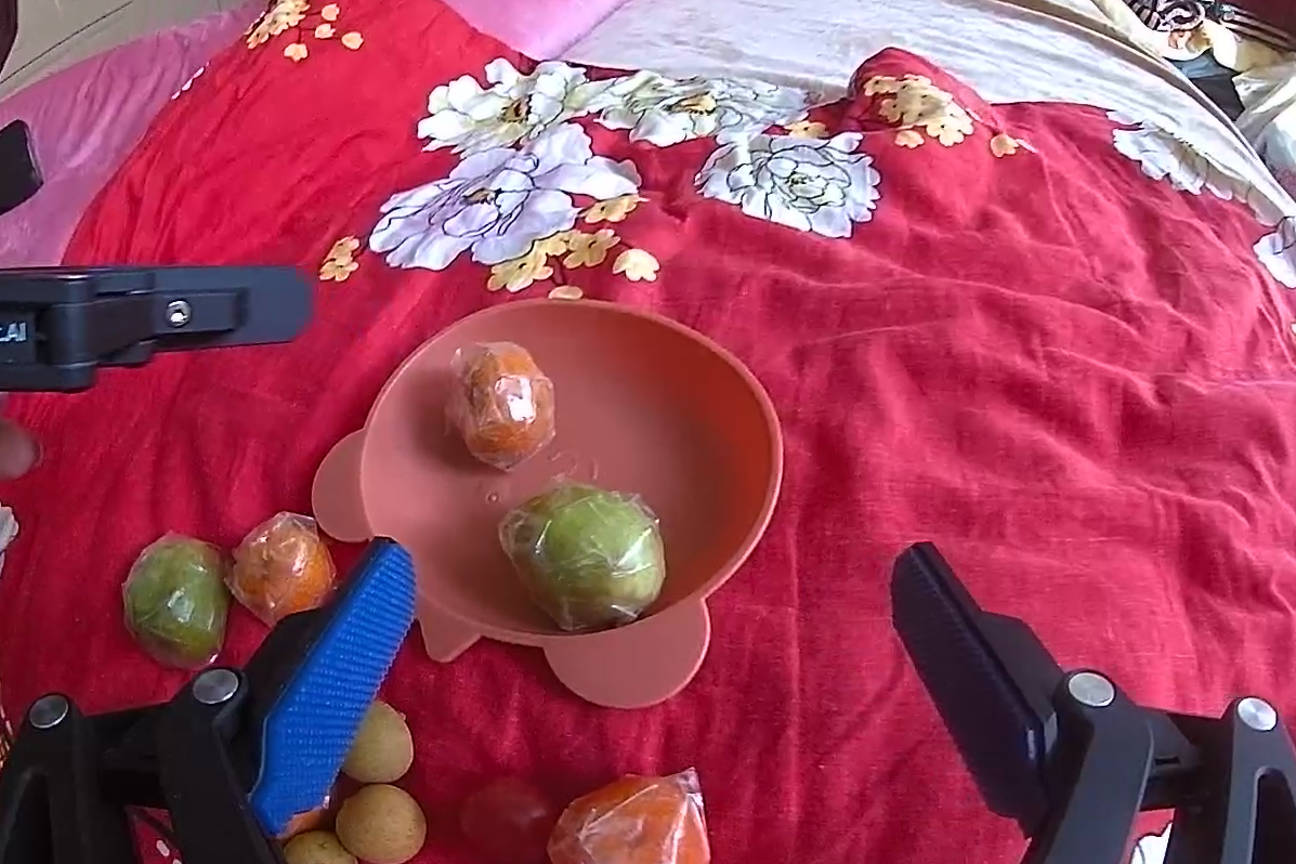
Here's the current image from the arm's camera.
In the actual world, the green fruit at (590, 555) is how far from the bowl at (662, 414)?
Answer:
About 0.078 metres, straight-line.
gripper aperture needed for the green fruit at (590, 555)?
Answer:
Somewhere near 0.043 metres.
